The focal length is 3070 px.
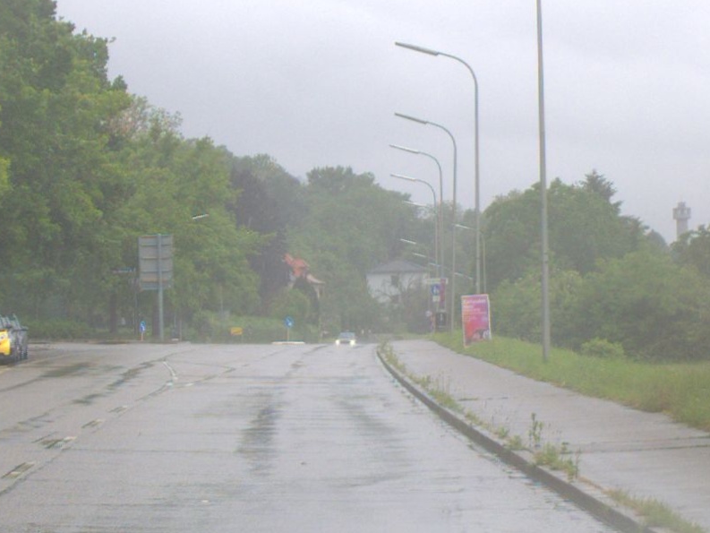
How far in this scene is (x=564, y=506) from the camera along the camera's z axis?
946 inches

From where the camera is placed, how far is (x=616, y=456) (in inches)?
1131

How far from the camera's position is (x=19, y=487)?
1031 inches

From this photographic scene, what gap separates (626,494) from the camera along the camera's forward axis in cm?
2356

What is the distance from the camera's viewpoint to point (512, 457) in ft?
105
